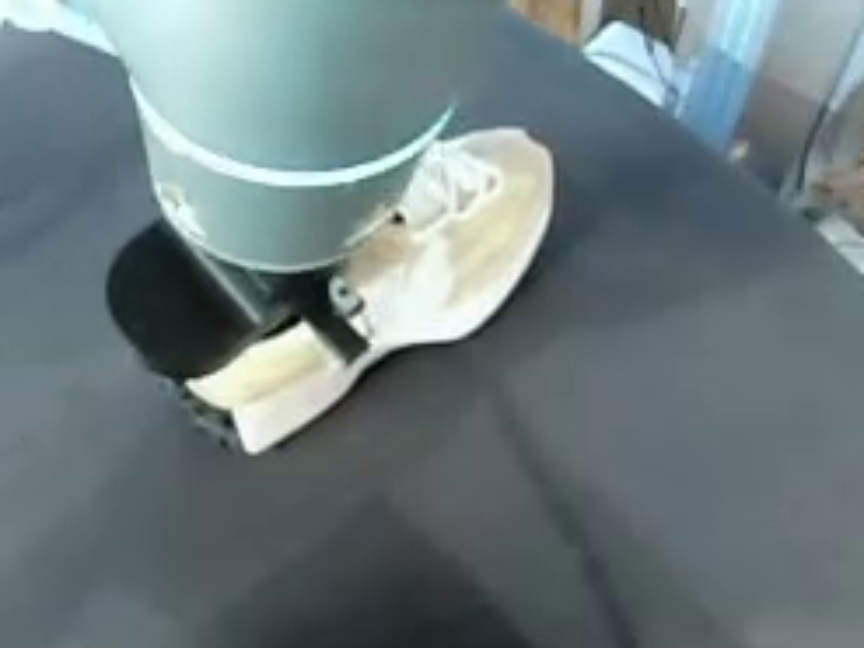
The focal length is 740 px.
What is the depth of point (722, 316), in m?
0.476
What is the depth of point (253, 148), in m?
0.174
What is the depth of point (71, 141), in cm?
60.6
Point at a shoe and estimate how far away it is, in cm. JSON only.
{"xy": [442, 264], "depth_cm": 43.6}
